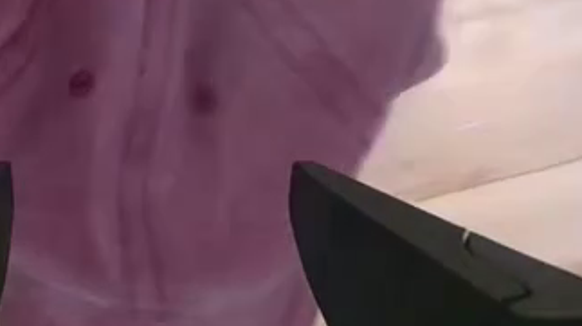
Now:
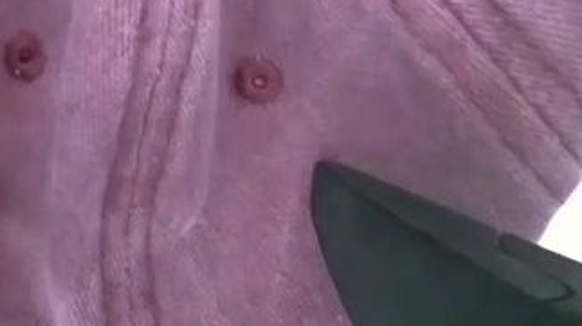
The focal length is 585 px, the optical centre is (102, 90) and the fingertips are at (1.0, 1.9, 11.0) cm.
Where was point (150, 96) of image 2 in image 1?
[146, 104]
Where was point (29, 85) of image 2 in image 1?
[83, 98]
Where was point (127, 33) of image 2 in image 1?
[134, 79]
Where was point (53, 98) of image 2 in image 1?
[95, 104]
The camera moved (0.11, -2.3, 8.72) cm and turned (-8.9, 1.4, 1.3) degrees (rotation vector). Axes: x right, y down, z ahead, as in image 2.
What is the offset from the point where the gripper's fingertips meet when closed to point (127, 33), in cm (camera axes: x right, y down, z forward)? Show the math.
In image 1: (134, 79)
Lens distortion: small
With the camera's turn undone = (134, 79) rotated by (8.9, -1.4, -1.3) degrees = (119, -13)
Parallax in y = -13 − 33 = -46 px
Pixels from centre = -13 − 90 = -103 px
Depth = (focal length × move down − pixels from centre × move ahead) ÷ parallax = (585 × (-2.3) − (-103) × 8.72) ÷ (-46) = (-1345.5 − (-898.16)) ÷ (-46) = -447.34 ÷ (-46) = 9.7 cm
Right of the camera = (x − centre x) × depth ÷ focal length = (127 − 102) × 9.7 ÷ 585 = 0.4 cm
Down from the camera = (y − centre y) × depth ÷ focal length = (33 − 90) × 9.7 ÷ 585 = -0.9 cm
From the fingertips = (right, down, depth) − fingertips = (0.4, -0.9, 9.7) − (1.0, 1.9, 11.0) = (-0.6, -2.8, -1.3) cm
Between the fingers? no
